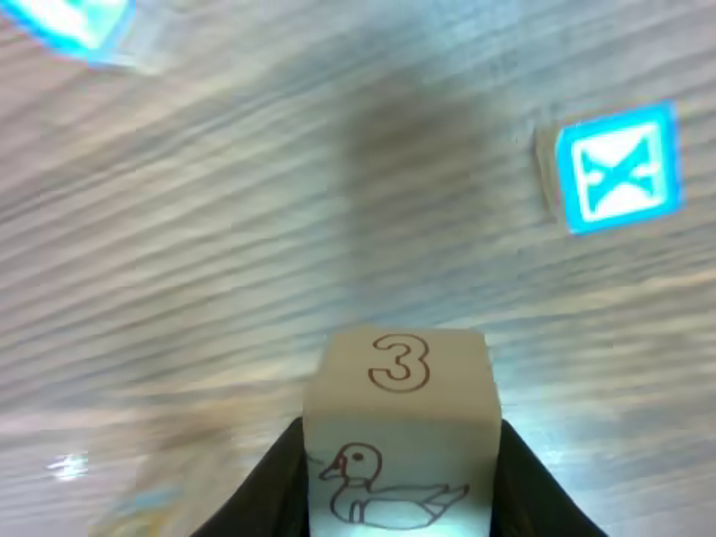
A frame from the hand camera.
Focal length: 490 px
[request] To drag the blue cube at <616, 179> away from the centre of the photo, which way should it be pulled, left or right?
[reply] right
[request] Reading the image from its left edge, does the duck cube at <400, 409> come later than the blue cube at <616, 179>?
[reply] no
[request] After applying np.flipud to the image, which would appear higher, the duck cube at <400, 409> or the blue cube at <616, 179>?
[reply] the duck cube
